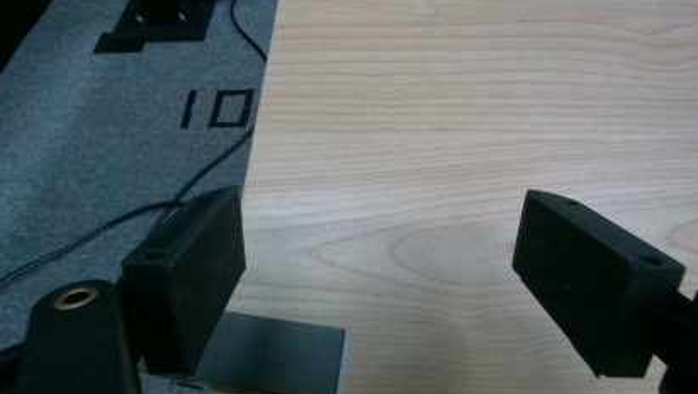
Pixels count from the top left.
Now determine: the spot at 9,53 or the spot at 576,146, which is farther from the camera?
the spot at 9,53
Is the spot at 179,48 set back farther from the camera than the spot at 593,72? Yes or no?
yes
hey which is further back, the spot at 512,39 or the spot at 517,107
the spot at 512,39
In this picture, how far from the camera is the spot at 77,304?
roughly 6.0 cm
Now find how far the spot at 576,146 is from the spot at 593,72.
roughly 5.3 cm
Please compute the straight-line distance between the spot at 512,39 and the spot at 77,304.
roughly 21.2 cm
